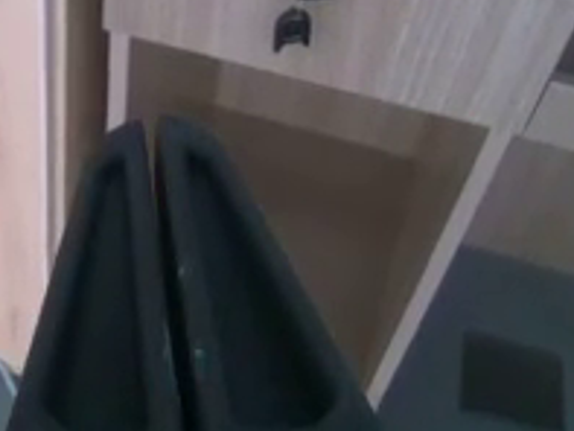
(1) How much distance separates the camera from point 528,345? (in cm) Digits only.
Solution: 130.3
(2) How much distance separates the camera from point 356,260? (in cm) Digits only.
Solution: 115.3
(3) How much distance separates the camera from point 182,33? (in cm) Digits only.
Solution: 68.5
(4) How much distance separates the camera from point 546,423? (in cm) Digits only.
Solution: 123.9
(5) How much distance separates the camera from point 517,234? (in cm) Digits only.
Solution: 135.9
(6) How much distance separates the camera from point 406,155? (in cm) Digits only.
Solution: 123.8
